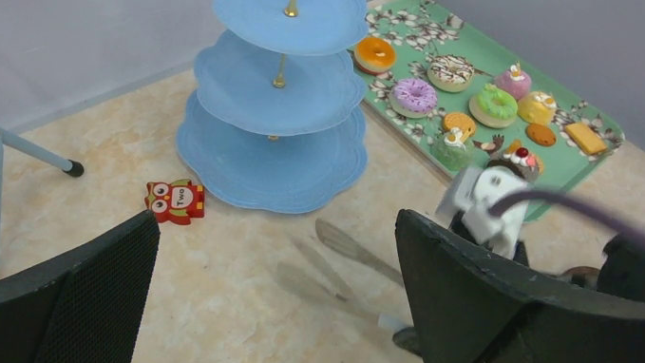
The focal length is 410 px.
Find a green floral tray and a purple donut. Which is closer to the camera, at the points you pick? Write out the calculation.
Green floral tray: pixel (425, 31), depth ≈ 76.0 cm
Purple donut: pixel (413, 91), depth ≈ 61.7 cm
Compare the depths: 61.7 < 76.0
Closer: purple donut
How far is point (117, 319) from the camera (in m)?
0.111
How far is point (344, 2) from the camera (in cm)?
42.5
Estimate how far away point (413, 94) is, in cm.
61.7
